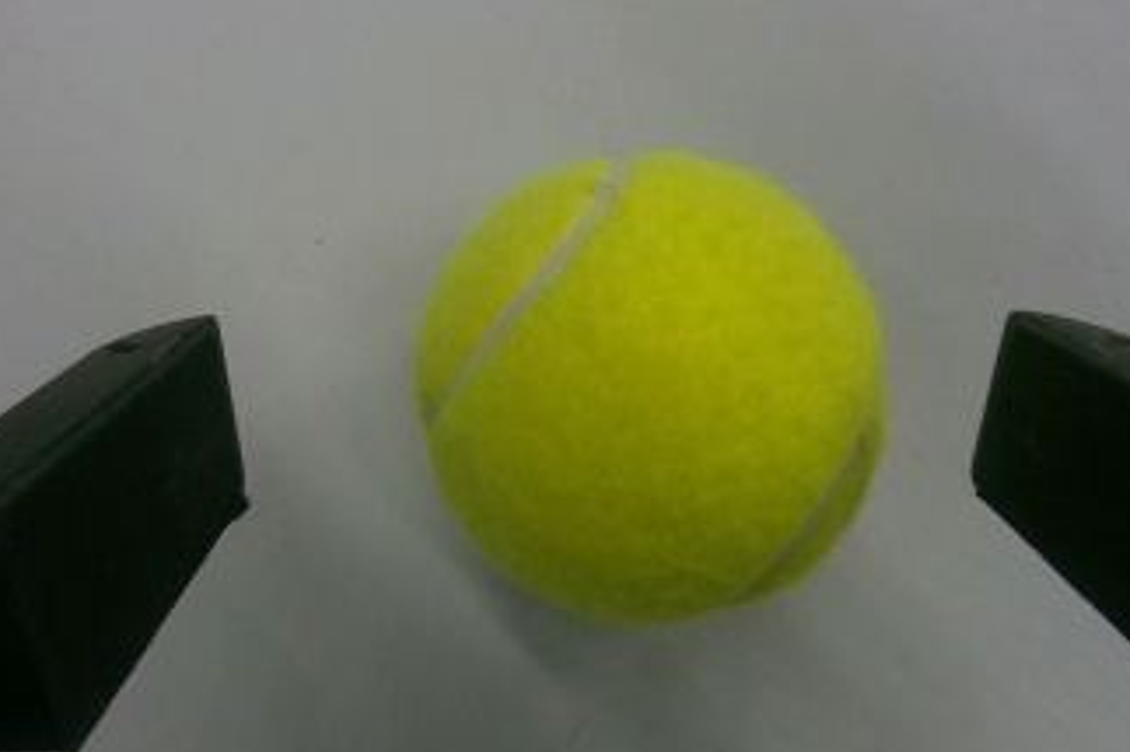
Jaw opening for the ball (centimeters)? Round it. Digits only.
6
